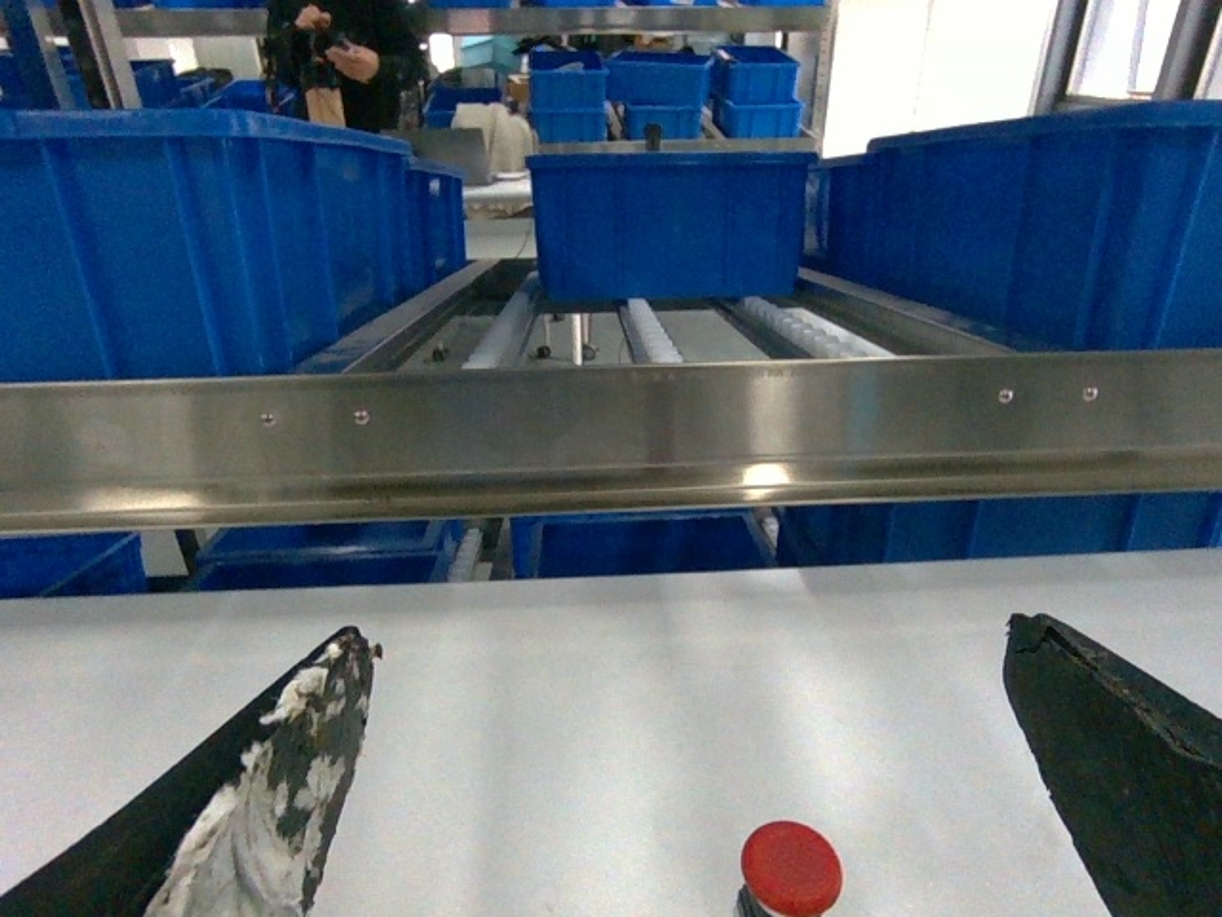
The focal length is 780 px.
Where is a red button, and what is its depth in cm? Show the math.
Location: (787, 870)
Edge pixels: (741, 868), (841, 868)
Apparent size = 841 - 741 = 100 px
True size ≈ 3.8 cm
Distance from the camera = focal length × true size / apparent size = 780 × 3.8 / 100 = 29.6 cm
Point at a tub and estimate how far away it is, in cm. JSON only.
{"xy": [209, 237], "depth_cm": 43.9}
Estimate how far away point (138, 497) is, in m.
0.47
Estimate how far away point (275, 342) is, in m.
0.48
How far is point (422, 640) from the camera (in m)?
0.51
